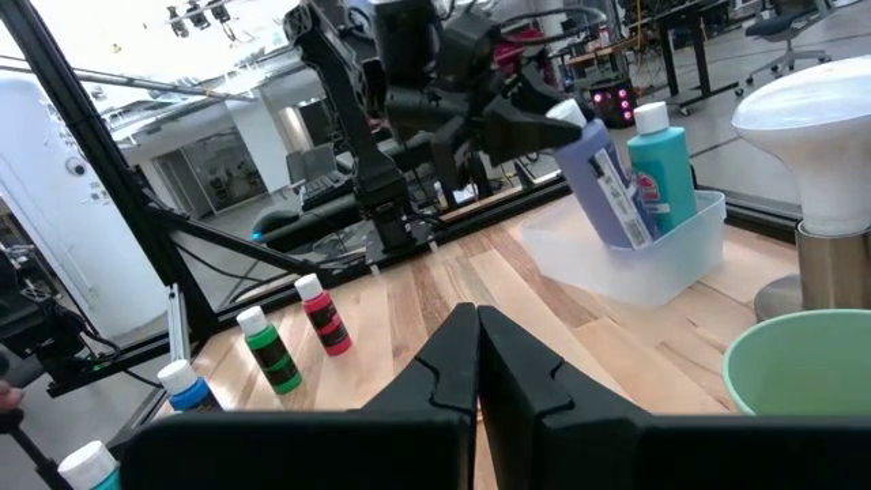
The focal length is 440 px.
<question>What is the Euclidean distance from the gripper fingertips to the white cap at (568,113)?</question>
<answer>30.8 centimetres</answer>
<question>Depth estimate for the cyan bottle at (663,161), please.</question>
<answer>38.6 centimetres</answer>
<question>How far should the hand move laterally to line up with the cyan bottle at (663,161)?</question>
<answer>19.0 centimetres right</answer>
